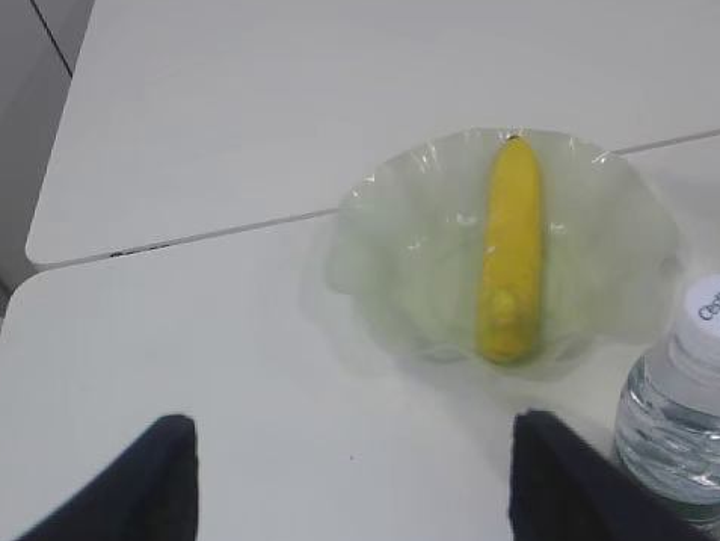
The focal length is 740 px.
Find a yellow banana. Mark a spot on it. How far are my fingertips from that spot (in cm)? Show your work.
Where the fingertips would meet: at (355, 490), depth ≈ 12.0 cm
Yellow banana: at (507, 302), depth ≈ 38.9 cm
Forward = object depth − fingertip depth = 38.9 − 12.0 = 26.9 cm
Right of the fingertips ≈ 8.6 cm
Down from the fingertips ≈ -1.9 cm
Distance = √(forward² + right² + down²) = √(26.9² + 8.6² + (-1.9)²) = 28.3 cm
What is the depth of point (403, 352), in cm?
49.4
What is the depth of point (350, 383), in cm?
48.2
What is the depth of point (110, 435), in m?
0.49
